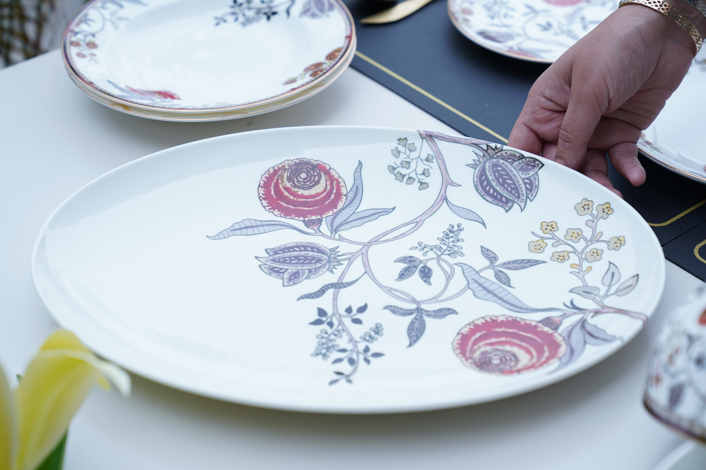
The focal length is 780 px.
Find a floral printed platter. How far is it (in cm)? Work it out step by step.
Pixel: (350, 270)
Edge pixels: (32, 262), (664, 275)
Span in pixels = √((664 − 32)² + (275 − 262)²) = 632 px
Physical span ≈ 35.5 cm
Distance from the camera = focal length × physical span / span in pixels = 780 × 35.5 / 632 = 43.8 cm
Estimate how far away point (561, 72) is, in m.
0.527
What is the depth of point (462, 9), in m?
0.656
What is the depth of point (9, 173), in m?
0.522
